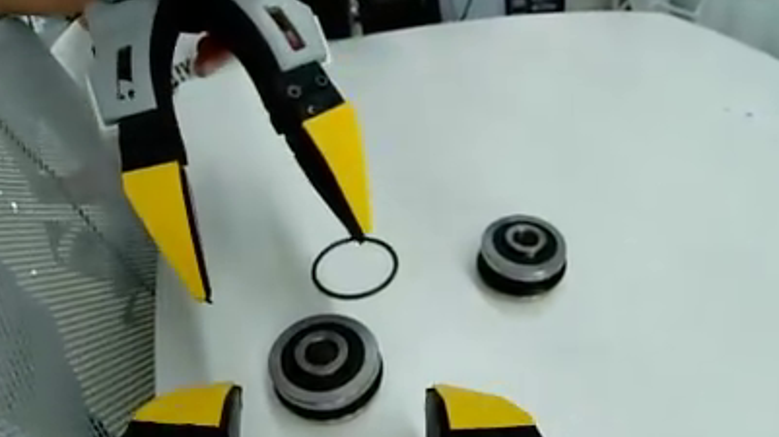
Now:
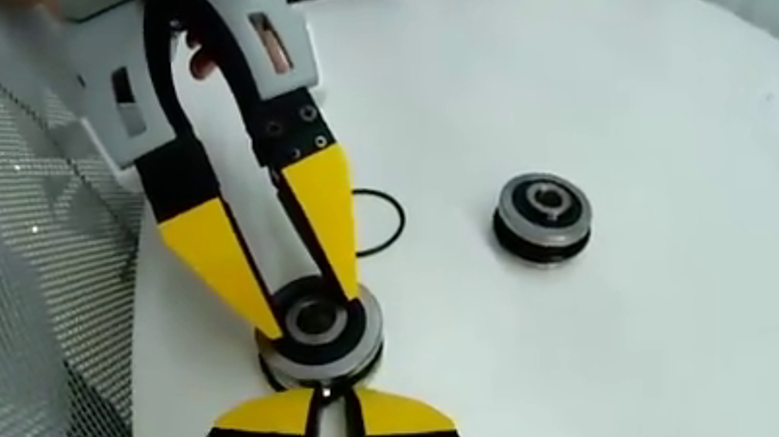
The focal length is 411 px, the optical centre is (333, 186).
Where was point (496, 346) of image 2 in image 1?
[482, 372]
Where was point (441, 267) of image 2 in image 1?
[431, 304]
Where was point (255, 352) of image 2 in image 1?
[270, 384]
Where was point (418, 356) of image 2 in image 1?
[412, 384]
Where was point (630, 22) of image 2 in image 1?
[612, 52]
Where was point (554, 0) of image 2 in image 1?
[538, 33]
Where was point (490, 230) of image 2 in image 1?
[474, 269]
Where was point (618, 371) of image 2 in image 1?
[597, 389]
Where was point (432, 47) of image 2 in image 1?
[420, 93]
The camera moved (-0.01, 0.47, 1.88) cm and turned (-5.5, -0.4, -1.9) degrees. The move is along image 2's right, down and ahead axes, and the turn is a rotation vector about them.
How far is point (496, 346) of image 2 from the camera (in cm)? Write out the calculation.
Same point in image 1: (482, 372)
Lens distortion: too large to triangulate
Estimated depth: about 12.7 cm
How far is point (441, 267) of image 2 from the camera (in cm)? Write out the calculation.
Same point in image 1: (431, 304)
Lens distortion: small
With the camera's turn undone = (431, 304) rotated by (5.5, 0.4, 1.9) degrees = (429, 266)
Disparity in x = 429 - 441 = -12 px
Pixels from centre = 429 - 333 = 96 px
Depth = (focal length * move right - pixels from centre * move ahead) / disparity = (411 * (-0.01) - 96 * 1.88) / (-12) = (-4.11 - 180.48) / (-12) = -184.59 / (-12) = 15.4 cm
